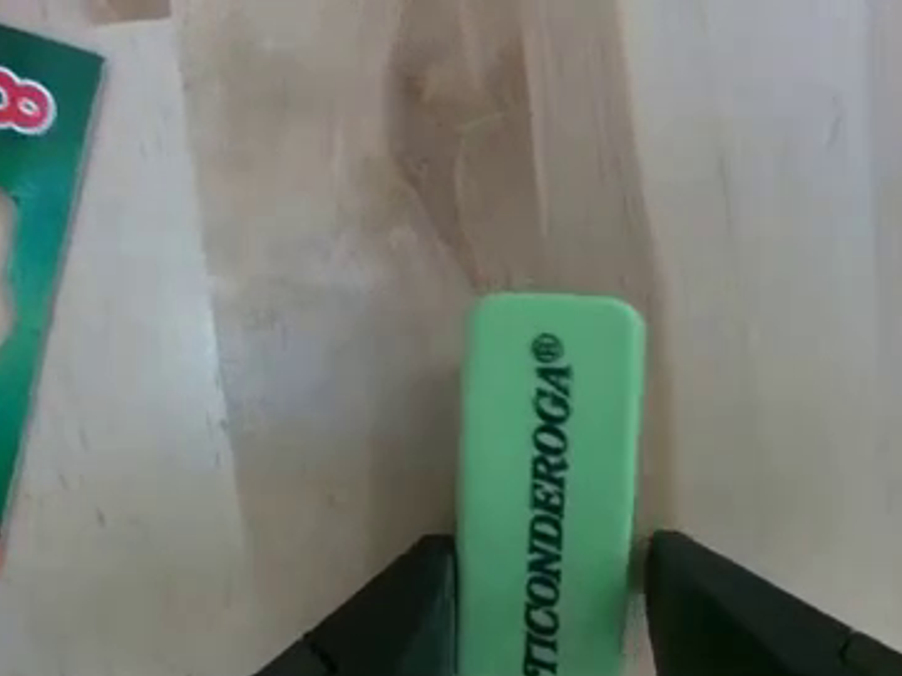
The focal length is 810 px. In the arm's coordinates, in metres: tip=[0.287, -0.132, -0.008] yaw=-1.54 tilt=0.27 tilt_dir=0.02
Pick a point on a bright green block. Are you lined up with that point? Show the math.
Bright green block: pixel (547, 470)
Spot straight below the gripper: (567, 577)
Gap right in the picture ≈ -0.004 m
Gap up in the picture ≈ 0.015 m
Picture right, in the arm's axes = (cos(yaw), sin(yaw)) = (cos(-1.54), sin(-1.54)) = (0.031, -1.000)
Picture up, in the arm's axes = (-sin(yaw), cos(yaw)) = (1.000, 0.031)
Move = gap right * picture right + gap up * picture up = -0.004 * (0.031, -1.000) + 0.015 * (1.000, 0.031) = (0.015, 0.004) m
New position = tip + move = (0.287, -0.132) + (0.015, 0.004) = (0.302, -0.128) m
Distance to move = sqrt(0.015^2 + 0.004^2) = 0.016 m
Lined up (within 0.02 m)? 0.016 < 0.02, so yes
